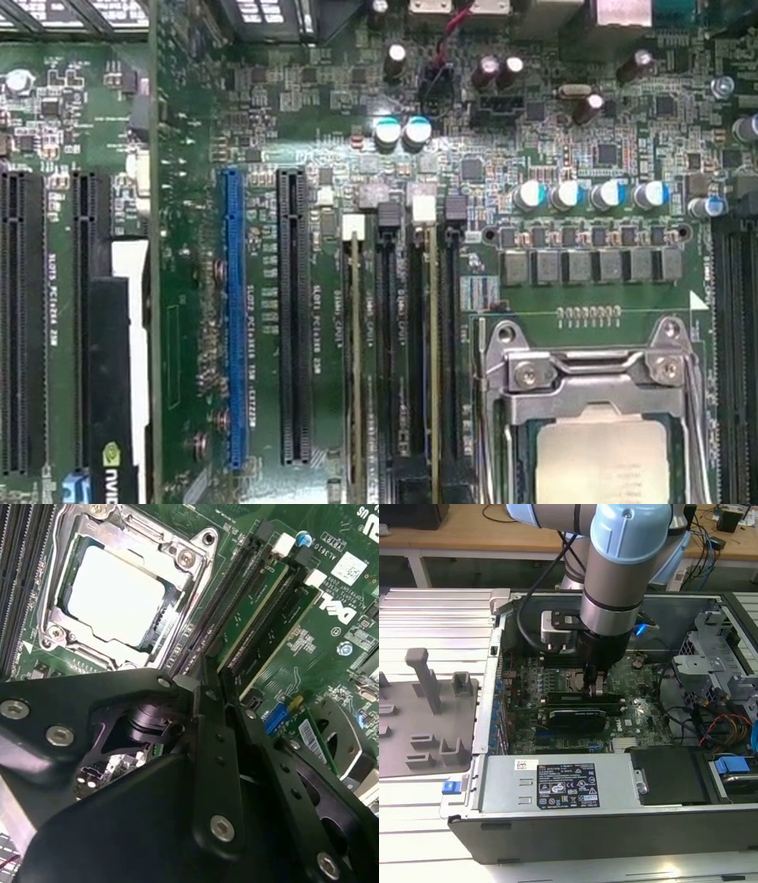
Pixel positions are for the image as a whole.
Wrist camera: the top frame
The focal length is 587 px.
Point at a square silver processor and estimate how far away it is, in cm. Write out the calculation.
Location: (604, 480)
Edges: (535, 475), (668, 471)
Size in pixels = √((668 − 535)² + (475 − 471)²) = 133 px
Physical size ≈ 4.3 cm
Depth = focal length × physical size / size in pixels = 587 × 4.3 / 133 = 19.0 cm
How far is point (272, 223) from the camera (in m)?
0.185
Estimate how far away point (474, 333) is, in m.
0.188
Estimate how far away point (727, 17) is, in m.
0.190
